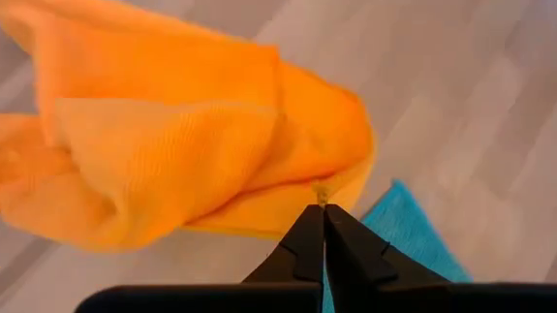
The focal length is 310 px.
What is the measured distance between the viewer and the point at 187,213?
0.193 m

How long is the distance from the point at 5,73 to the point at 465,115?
37.2 cm

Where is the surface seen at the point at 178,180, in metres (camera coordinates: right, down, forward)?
(-0.057, 0.014, 0.183)

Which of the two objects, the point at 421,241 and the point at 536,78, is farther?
the point at 536,78

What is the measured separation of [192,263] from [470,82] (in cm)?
30.7

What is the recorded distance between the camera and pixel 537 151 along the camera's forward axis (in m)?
0.325

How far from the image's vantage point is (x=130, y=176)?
0.558 ft

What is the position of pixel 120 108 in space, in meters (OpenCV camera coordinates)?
(-0.092, -0.028, 0.186)

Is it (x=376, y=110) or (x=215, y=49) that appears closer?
(x=215, y=49)

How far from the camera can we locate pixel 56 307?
20.3 cm

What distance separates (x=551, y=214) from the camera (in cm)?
32.3

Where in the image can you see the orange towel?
(319, 192)

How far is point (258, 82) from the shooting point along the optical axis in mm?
238

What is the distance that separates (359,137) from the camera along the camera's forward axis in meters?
0.260

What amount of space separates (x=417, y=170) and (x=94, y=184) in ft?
0.835

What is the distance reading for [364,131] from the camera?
26.4 cm

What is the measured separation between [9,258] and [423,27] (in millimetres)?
373

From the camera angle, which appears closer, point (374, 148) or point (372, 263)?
point (372, 263)
